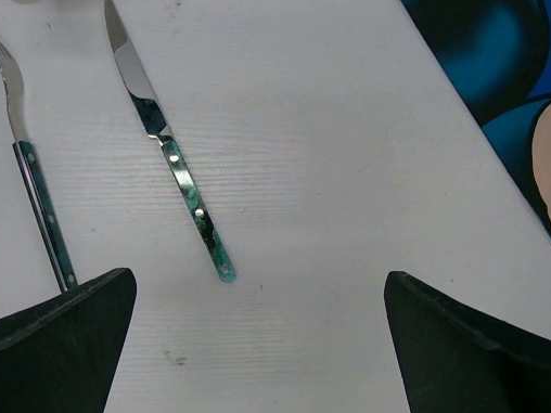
The point at (x=30, y=325): more than 0.04 m from the lens or not?
Yes
What is the depth value of the point at (x=411, y=157) in m?
0.353 m
The point at (x=28, y=288) is how far from the camera in m?
0.305 m
If I'm looking through this camera, how far away is the point at (x=188, y=252) in m?
0.323 m
